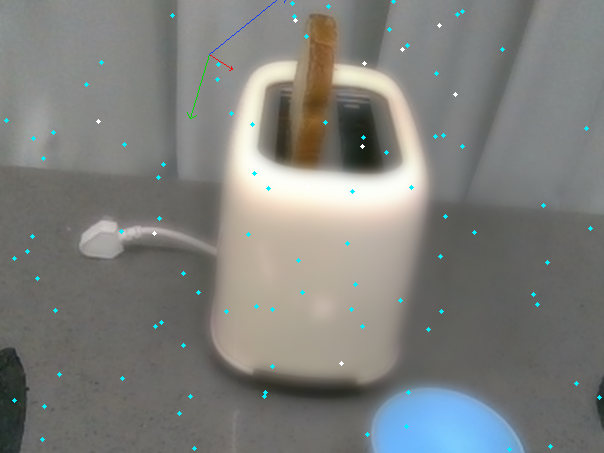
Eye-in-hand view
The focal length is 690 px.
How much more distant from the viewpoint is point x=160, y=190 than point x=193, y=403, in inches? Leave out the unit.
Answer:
9.5
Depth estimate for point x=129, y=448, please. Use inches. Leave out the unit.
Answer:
16.6
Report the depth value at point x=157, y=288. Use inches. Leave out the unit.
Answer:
22.1
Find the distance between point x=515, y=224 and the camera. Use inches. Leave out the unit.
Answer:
28.3
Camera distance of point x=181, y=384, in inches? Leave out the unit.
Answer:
18.7
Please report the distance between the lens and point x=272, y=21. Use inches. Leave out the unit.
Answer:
25.3
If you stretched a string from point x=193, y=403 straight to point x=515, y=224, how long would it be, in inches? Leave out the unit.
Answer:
16.0
